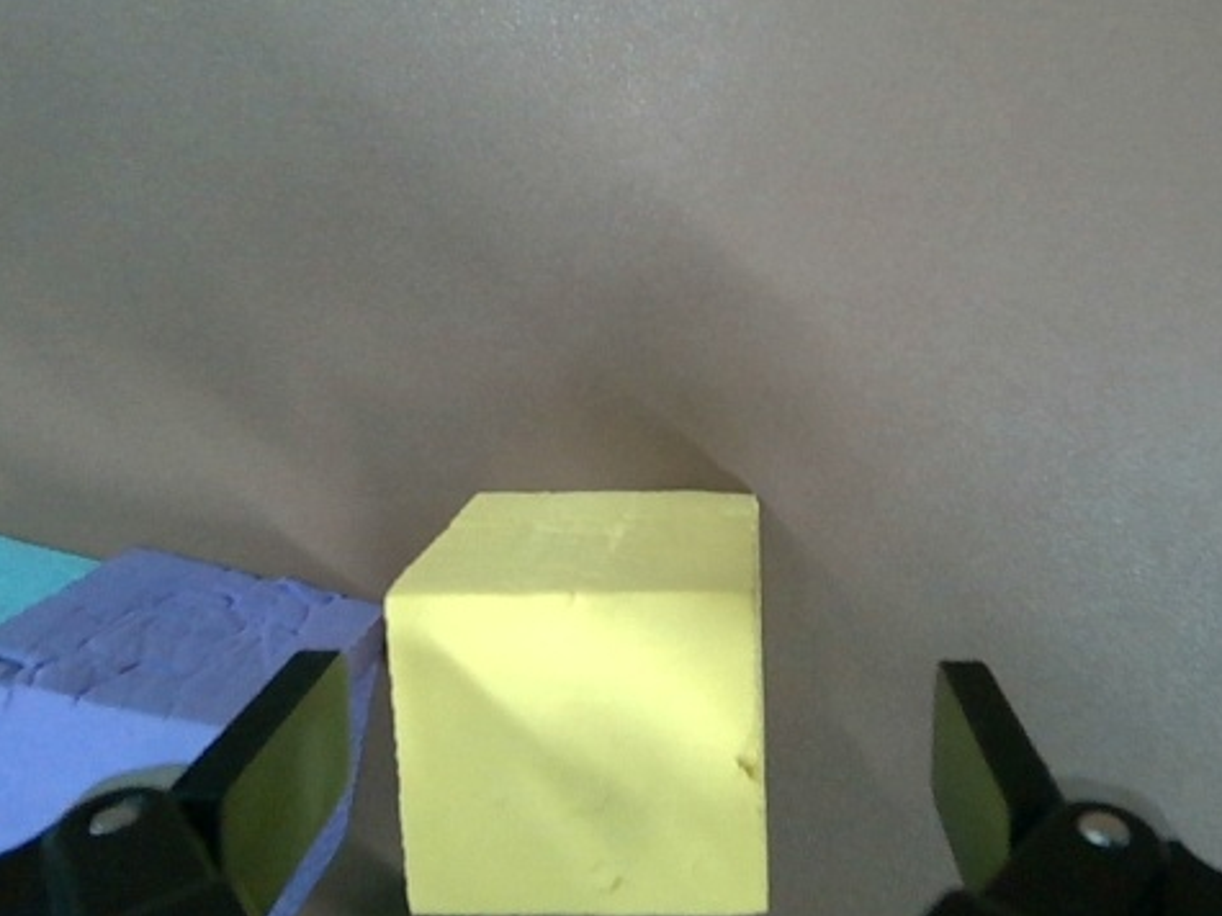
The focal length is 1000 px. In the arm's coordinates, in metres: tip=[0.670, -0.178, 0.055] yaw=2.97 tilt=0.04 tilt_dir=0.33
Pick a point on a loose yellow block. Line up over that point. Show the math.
Loose yellow block: pixel (582, 724)
Going straight down, the gripper lands at: (642, 712)
Gap right in the image ≈ -0.010 m
Gap up in the image ≈ -0.002 m
Image right, in the arm's axes = (cos(yaw), sin(yaw)) = (cos(2.97), sin(2.97)) = (-0.985, 0.171)
Image up, in the arm's axes = (-sin(yaw), cos(yaw)) = (-0.171, -0.985)
Move = gap right × image right + gap up × image up = -0.010 × (-0.985, 0.171) + (-0.002) × (-0.171, -0.985) = (0.010, 0.000) m
Goal = tip + move = (0.670, -0.178) + (0.010, 0.000) = (0.680, -0.178) m
Length of the move = √(0.010² + 0.000²) = 0.010 m
Already lined up (within 0.02 m)? 0.010 < 0.02, so yes
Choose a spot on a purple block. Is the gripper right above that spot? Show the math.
Purple block: pixel (119, 696)
Going straight down, the gripper lands at: (642, 712)
Gap right in the image ≈ -0.092 m
Gap up in the image ≈ 0.000 m
Image right, in the arm's axes = (cos(yaw), sin(yaw)) = (cos(2.97), sin(2.97)) = (-0.985, 0.171)
Image up, in the arm's axes = (-sin(yaw), cos(yaw)) = (-0.171, -0.985)
Move = gap right × image right + gap up × image up = -0.092 × (-0.985, 0.171) + 0.000 × (-0.171, -0.985) = (0.091, -0.016) m
Goal = tip + move = (0.670, -0.178) + (0.091, -0.016) = (0.761, -0.194) m
Length of the move = √(0.091² + (-0.016)²) = 0.092 m
Lined up (within 0.02 m)? 0.092 ≥ 0.02, so no
